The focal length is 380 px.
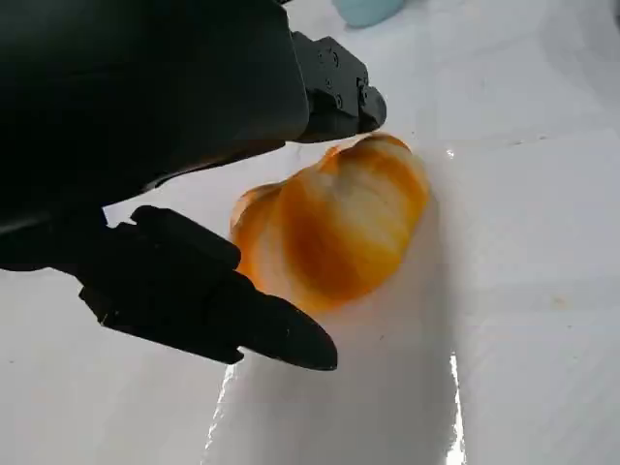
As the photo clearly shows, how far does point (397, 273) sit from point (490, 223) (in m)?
0.047

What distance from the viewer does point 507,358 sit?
130mm

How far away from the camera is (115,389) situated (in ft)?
0.698

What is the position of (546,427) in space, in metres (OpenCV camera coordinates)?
(0.070, 0.059, 0.113)

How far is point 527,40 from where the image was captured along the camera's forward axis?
0.239 m

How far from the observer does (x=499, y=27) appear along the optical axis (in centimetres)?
26.3

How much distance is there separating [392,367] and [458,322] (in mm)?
31

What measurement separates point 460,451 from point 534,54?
225 millimetres

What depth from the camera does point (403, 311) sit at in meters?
0.160

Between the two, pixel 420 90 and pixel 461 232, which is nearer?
pixel 461 232

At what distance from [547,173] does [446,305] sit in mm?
79

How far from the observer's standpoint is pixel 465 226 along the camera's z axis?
17.4cm

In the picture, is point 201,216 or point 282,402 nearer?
point 282,402

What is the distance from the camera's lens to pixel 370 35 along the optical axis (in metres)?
0.348

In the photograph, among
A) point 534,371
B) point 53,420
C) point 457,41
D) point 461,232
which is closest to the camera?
point 534,371

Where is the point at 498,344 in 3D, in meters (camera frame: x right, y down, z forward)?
(0.065, 0.039, 0.135)

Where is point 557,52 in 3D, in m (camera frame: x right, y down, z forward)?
(0.140, -0.105, 0.218)

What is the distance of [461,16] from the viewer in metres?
0.297

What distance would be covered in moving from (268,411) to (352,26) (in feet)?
1.193

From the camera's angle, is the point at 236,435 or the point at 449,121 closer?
the point at 236,435

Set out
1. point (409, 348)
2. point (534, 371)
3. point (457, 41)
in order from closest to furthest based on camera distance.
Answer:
point (534, 371) → point (409, 348) → point (457, 41)

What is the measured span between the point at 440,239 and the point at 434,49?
18.1 centimetres

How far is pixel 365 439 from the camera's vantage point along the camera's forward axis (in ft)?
0.441
